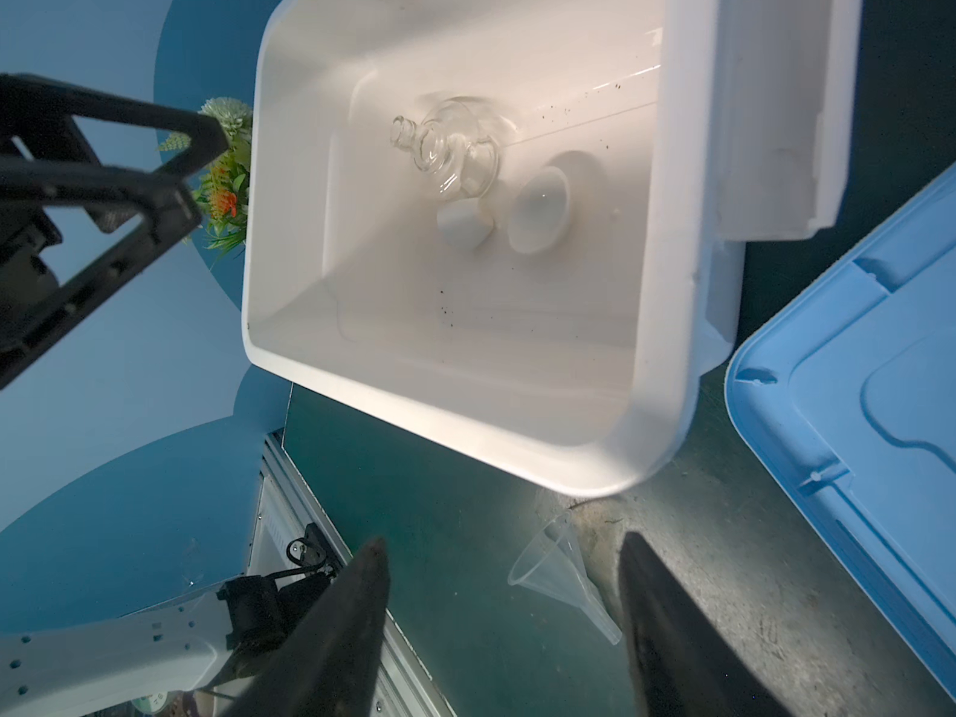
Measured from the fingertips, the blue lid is 21.3 cm away.
